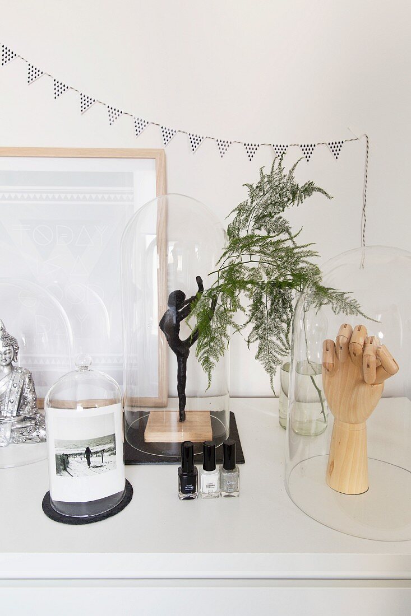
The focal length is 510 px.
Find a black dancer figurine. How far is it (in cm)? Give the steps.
Position in the image: (174, 339)
Endpoints: (180, 420), (197, 276)
Size in pixels = √((197 − 180)² + (420 − 276)²) = 145 px
Actual size ≈ 20.7 cm
Distance = focal length × actual size ÷ size in pixels = 510 × 20.7 ÷ 145 = 72.8 cm
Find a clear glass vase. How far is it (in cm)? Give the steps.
Position in the image: (307, 371)
Endpoints: (306, 296), (307, 435)
Size in pixels = √((307 − 306)² + (435 − 296)²) = 139 px
Actual size ≈ 18.6 cm
Distance = focal length × actual size ÷ size in pixels = 510 × 18.6 ÷ 139 = 68.2 cm
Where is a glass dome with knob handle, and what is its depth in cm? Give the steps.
Position in the image: (85, 442)
Endpoints: (84, 355), (86, 516)
Size in pixels = √((86 − 84)² + (516 − 355)²) = 161 px
Actual size ≈ 19.1 cm
Distance = focal length × actual size ÷ size in pixels = 510 × 19.1 ÷ 161 = 60.5 cm
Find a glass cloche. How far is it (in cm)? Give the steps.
Position in the image: (165, 331)
Endpoints: (167, 195), (171, 461)
Size in pixels = √((171 − 167)² + (461 − 195)²) = 266 px
Actual size ≈ 40.3 cm
Distance = focal length × actual size ÷ size in pixels = 510 × 40.3 ÷ 266 = 77.3 cm
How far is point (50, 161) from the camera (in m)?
0.838
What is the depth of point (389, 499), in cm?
62.0
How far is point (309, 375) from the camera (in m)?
0.678
